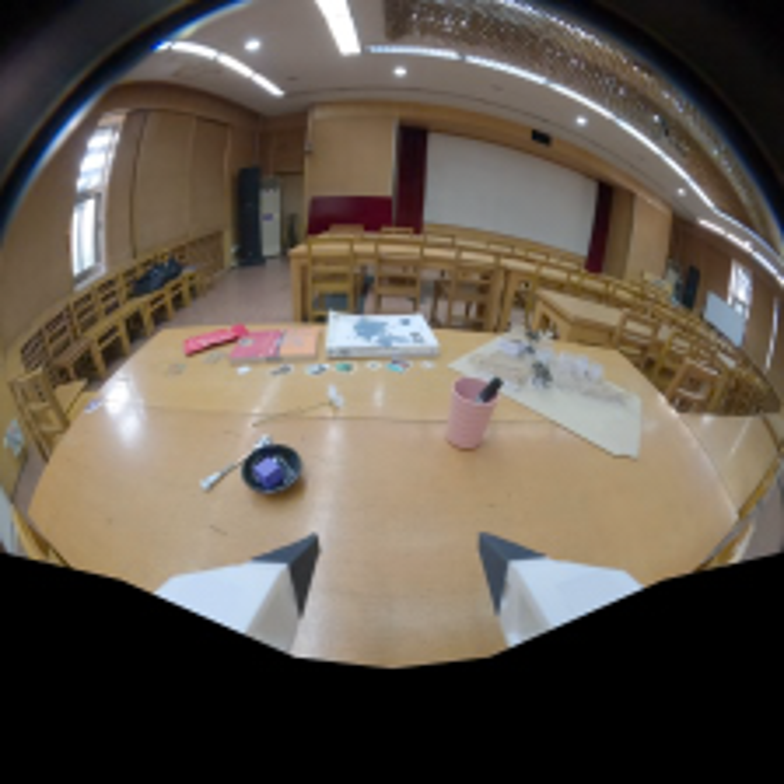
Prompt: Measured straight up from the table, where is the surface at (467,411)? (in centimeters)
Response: 8.1 cm.

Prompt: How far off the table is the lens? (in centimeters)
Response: 36.4 cm.

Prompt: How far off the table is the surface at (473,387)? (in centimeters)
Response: 8.8 cm.

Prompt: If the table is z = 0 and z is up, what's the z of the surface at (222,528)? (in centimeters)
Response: 0.0 cm.

